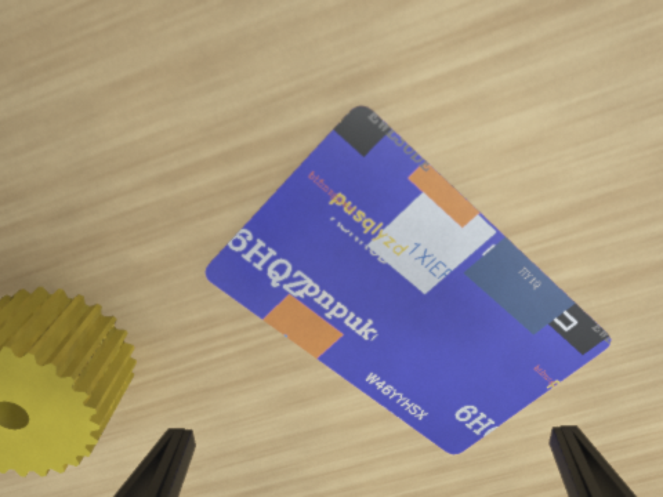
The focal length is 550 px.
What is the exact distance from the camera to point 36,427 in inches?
4.81

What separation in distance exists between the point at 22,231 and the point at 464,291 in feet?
0.328

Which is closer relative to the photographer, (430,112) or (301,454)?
(430,112)

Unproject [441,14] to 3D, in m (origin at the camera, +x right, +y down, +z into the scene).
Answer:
(0.020, -0.043, 0.101)

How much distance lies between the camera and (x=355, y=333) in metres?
0.134

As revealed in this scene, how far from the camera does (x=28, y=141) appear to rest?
4.59 inches

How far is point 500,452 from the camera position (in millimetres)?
151

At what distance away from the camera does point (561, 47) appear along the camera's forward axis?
4.04 inches

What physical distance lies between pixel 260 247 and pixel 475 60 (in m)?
0.060

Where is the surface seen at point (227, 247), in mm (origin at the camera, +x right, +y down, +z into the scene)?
(-23, 0, 125)

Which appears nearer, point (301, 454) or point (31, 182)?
point (31, 182)

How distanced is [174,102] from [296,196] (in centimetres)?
3.0

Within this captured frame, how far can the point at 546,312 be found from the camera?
12.9 cm

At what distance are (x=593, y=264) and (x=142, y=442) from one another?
0.126 metres

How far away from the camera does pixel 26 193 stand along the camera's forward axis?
0.122 meters

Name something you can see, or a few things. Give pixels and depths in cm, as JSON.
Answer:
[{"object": "gear", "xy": [35, 372], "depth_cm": 11.5}, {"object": "card", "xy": [405, 287], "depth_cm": 12.7}]

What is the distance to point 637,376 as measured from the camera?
0.449 feet
